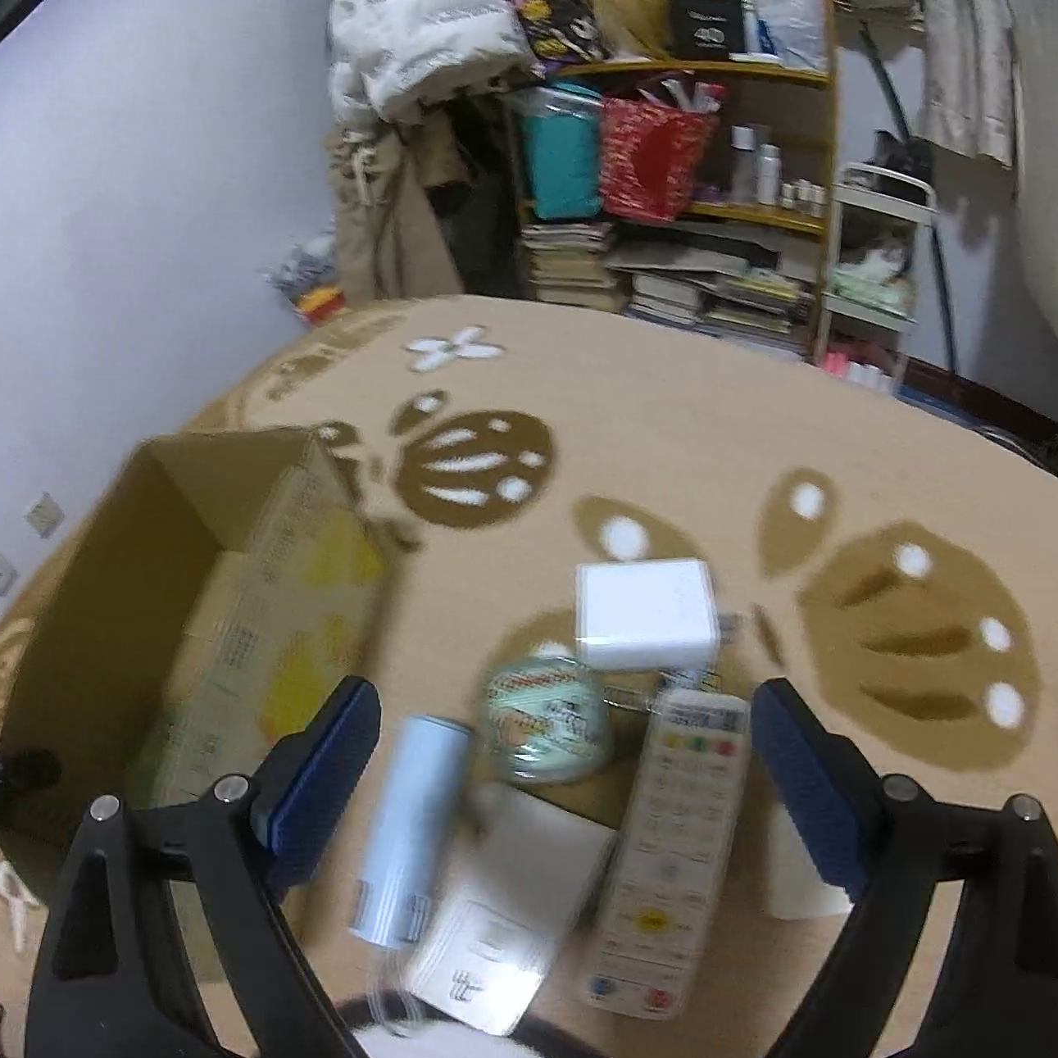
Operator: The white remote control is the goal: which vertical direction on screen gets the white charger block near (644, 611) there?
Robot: down
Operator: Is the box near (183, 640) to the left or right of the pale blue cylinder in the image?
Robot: left
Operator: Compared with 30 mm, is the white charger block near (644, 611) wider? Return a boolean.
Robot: true
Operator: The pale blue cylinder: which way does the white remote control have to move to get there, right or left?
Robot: left
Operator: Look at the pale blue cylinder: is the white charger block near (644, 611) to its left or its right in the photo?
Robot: right
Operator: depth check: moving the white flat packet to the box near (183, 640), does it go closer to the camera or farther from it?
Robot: farther
